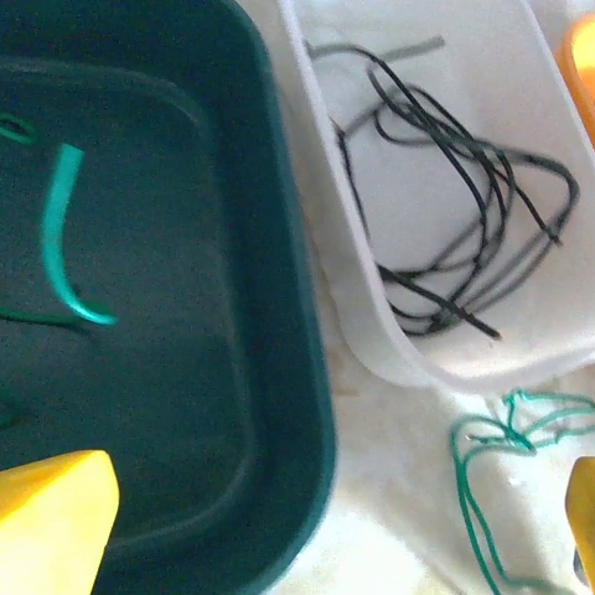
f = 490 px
### The teal bin at pixel (201, 393) would fall on which page of a book spread, right or left, if the image is printed as-is?
Left.

### If this photo were printed on thin paper, held up to a light and viewed from the back, on which side would the teal bin at pixel (201, 393) be: left or right?
Right.

